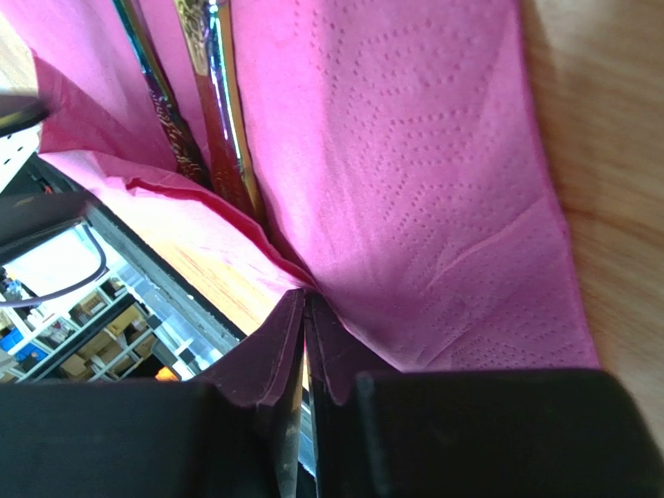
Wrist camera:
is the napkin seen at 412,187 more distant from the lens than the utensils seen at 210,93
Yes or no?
No
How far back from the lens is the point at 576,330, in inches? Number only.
2.9
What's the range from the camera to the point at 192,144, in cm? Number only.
12.7
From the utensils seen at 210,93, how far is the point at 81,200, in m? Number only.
0.058
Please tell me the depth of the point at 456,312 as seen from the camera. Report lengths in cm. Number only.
9.3
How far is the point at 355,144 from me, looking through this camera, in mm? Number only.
78
